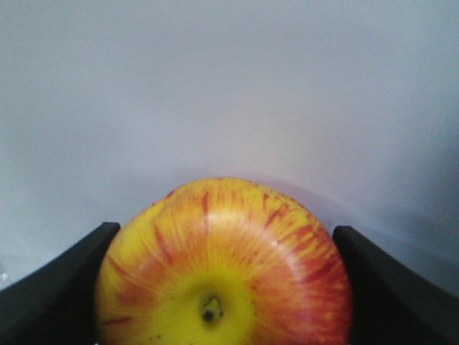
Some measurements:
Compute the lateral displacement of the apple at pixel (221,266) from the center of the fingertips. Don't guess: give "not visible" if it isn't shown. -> left 0.002 m
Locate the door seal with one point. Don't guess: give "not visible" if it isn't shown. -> not visible
